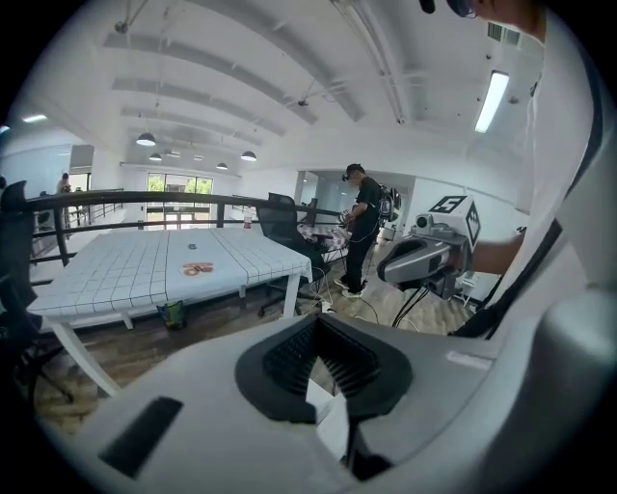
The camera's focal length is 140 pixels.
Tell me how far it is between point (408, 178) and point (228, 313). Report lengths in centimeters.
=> About 405.1 centimeters, straight-line.
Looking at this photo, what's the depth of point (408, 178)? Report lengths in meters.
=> It's about 2.813 meters away.
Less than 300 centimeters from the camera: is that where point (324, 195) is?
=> no
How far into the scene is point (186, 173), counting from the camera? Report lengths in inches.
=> Approximately 169.2 inches.
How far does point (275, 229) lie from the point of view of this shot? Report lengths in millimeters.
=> It's roughly 1457 millimeters from the lens.
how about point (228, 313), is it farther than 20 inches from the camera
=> yes
